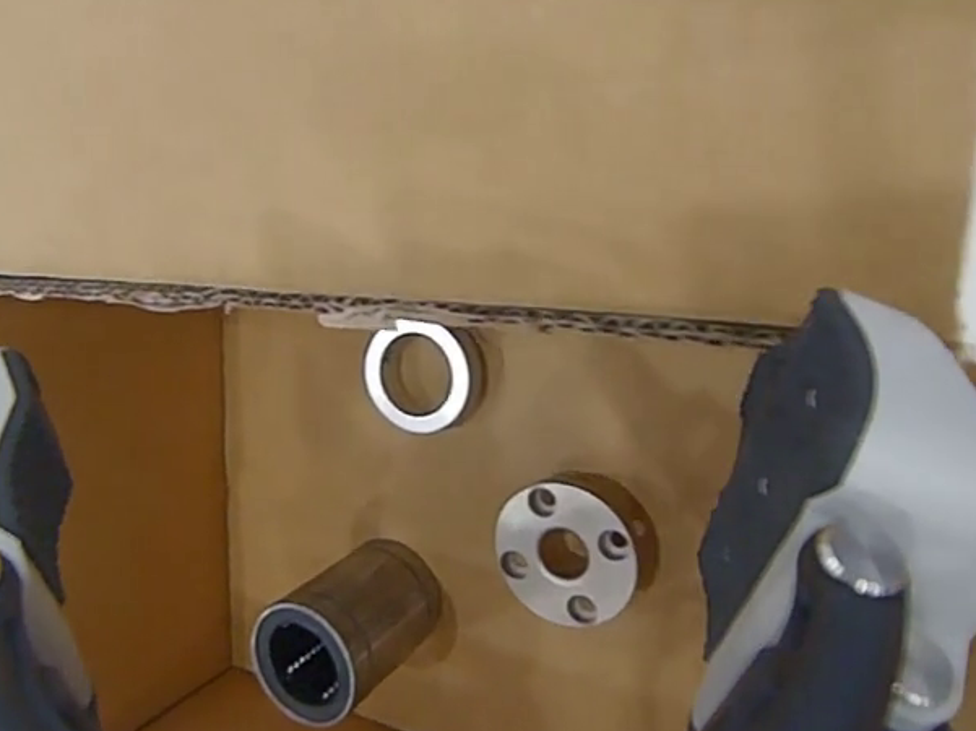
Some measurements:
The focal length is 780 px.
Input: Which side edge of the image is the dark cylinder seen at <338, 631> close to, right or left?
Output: left
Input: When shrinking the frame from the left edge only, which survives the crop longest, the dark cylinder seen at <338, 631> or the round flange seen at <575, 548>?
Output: the round flange
